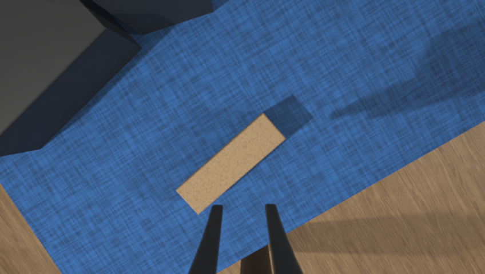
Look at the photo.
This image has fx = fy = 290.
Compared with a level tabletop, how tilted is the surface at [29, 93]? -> 0°.
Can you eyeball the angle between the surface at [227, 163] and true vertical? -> 90°.
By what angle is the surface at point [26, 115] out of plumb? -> 0°.
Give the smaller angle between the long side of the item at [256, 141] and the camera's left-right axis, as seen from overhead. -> 42°.
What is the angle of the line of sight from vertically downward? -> 5°.
